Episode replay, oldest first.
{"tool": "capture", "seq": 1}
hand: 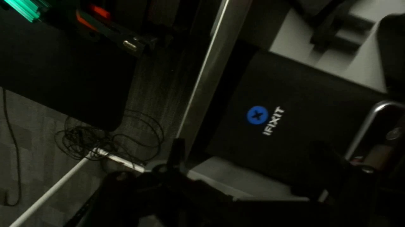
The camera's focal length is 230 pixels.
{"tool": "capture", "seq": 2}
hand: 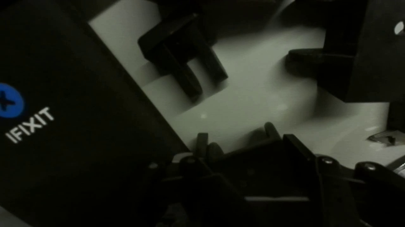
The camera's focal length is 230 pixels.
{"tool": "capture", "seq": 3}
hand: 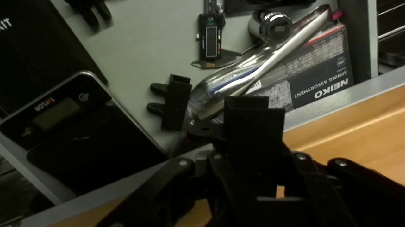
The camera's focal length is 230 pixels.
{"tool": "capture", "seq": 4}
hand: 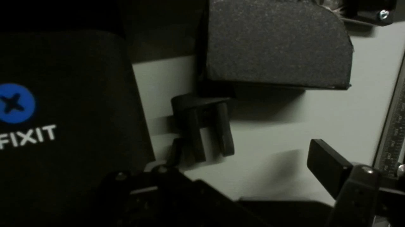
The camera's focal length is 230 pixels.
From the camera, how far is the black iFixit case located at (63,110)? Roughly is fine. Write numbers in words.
Thirteen centimetres.
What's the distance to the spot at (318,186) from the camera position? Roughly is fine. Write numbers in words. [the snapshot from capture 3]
Nine centimetres.
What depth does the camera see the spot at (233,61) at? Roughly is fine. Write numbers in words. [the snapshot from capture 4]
Twelve centimetres.
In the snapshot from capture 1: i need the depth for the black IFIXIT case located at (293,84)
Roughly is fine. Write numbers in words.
Twenty-three centimetres.
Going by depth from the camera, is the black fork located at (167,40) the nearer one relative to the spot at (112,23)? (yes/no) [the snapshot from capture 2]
Yes.
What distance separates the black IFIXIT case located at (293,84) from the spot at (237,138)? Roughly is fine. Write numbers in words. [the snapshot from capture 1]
Eight centimetres.
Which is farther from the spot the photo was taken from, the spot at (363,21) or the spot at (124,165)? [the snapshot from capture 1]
The spot at (124,165).
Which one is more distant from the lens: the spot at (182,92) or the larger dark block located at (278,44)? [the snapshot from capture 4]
The spot at (182,92).
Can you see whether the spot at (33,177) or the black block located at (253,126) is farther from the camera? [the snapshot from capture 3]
The spot at (33,177).
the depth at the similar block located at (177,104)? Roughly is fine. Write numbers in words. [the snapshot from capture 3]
Thirty-four centimetres.
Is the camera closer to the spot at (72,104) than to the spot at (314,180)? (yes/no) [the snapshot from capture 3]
No.
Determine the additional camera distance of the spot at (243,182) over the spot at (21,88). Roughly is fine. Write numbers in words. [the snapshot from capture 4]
Six centimetres.
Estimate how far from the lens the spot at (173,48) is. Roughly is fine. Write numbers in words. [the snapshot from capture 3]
Thirty-three centimetres.
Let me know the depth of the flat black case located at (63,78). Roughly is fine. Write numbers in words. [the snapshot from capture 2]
Fourteen centimetres.
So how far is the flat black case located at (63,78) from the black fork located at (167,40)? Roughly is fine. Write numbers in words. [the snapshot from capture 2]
Seven centimetres.
